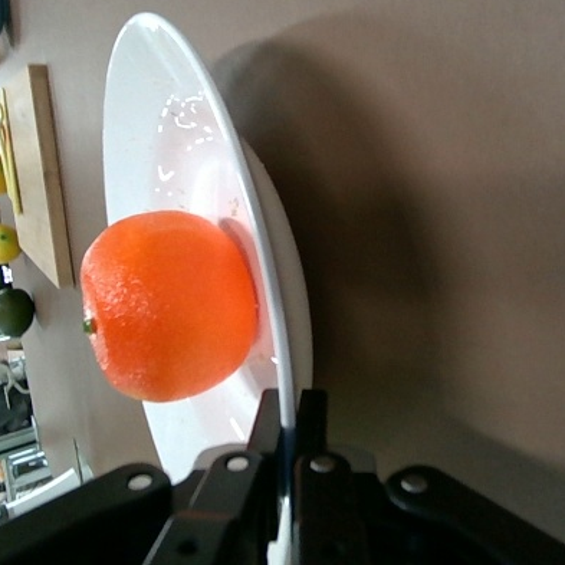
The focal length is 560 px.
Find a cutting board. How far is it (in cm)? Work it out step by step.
Pixel: (40, 227)
Edge pixels: (22, 73), (47, 276)
Size in the image = √((47 − 22)² + (276 − 73)²) = 205 px
Real size ≈ 23.5 cm
Distance from the camera = focal length × real size ÷ size in the image = 560 × 23.5 ÷ 205 = 64.2 cm
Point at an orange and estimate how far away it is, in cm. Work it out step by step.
Pixel: (168, 298)
Edge pixels: (161, 212), (178, 398)
Size in the image = √((178 − 161)² + (398 − 212)²) = 187 px
Real size ≈ 6.6 cm
Distance from the camera = focal length × real size ÷ size in the image = 560 × 6.6 ÷ 187 = 19.8 cm
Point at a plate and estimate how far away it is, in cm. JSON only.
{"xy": [176, 154], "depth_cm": 24.7}
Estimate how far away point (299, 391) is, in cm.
15.2
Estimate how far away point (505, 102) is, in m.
0.130
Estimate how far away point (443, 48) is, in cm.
14.3
